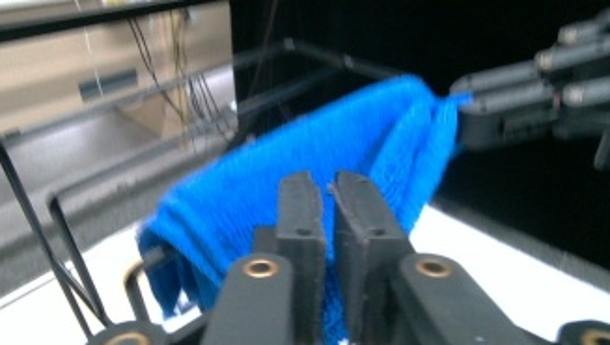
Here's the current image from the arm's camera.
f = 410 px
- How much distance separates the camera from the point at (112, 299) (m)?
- about 0.423m
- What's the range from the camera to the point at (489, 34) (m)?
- about 1.096m
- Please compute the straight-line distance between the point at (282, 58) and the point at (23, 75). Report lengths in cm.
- about 81.4cm
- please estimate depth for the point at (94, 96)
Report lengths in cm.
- about 135.5cm
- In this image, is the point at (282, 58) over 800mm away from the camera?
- yes
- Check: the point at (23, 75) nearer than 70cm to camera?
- no
